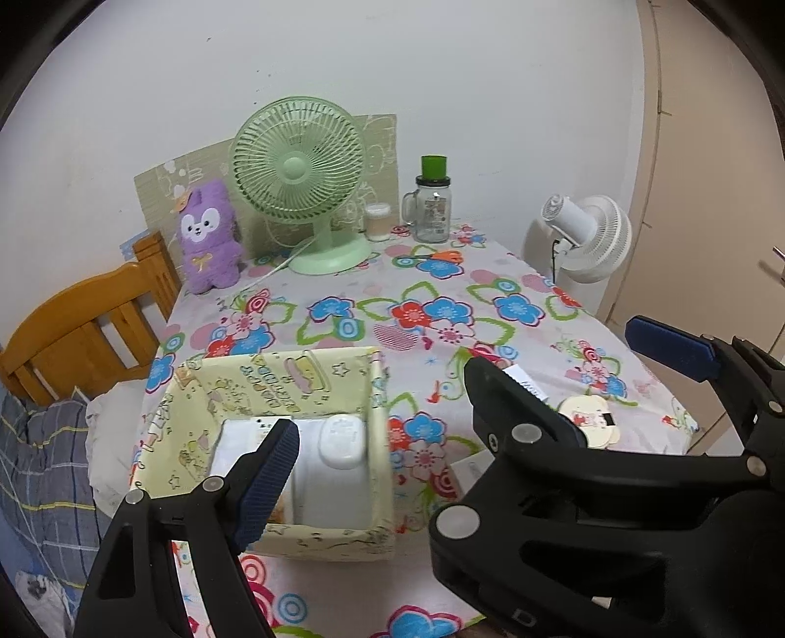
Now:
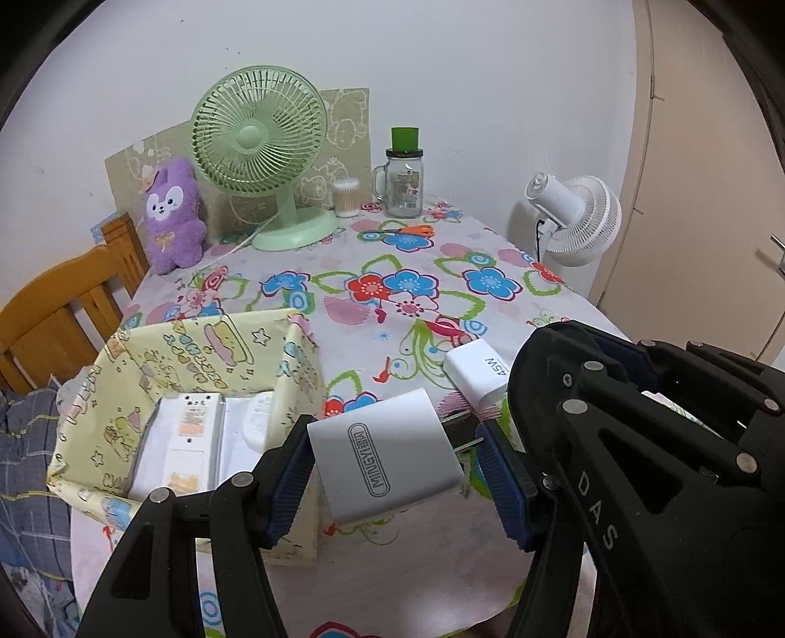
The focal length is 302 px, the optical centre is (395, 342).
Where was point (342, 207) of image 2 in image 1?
[373, 231]
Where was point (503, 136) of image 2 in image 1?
[520, 158]
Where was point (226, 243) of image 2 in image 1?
[261, 264]
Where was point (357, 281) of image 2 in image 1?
[399, 308]
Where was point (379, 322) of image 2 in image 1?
[426, 348]
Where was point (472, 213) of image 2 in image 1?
[495, 237]
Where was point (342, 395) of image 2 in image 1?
[401, 414]
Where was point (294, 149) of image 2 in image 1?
[337, 181]
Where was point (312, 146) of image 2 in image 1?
[353, 178]
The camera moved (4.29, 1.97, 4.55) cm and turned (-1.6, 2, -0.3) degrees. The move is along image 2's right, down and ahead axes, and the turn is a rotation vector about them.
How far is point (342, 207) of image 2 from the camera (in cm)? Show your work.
Same point in image 1: (373, 231)
Lens distortion: too large to triangulate
Estimated depth ≈ 57.3 cm
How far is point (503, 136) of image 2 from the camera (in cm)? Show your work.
Same point in image 1: (520, 158)
Lens distortion: too large to triangulate
Estimated depth ≈ 63.9 cm
